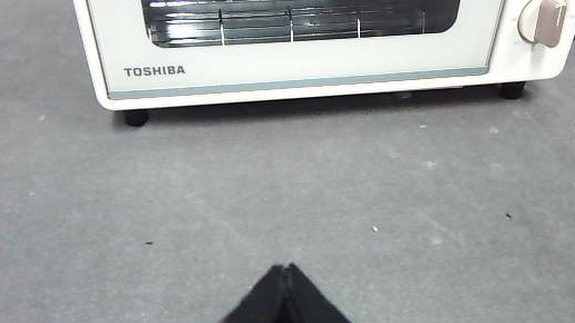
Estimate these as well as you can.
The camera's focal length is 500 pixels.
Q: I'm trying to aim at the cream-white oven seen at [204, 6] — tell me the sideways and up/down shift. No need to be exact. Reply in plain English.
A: Translate 0.05 m to the left and 0.06 m up.
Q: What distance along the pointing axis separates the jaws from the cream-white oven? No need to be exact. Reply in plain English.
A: Approximately 0.25 m.
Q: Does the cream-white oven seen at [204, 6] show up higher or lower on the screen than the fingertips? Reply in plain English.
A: The cream-white oven seen at [204, 6] is higher in the 2D image.
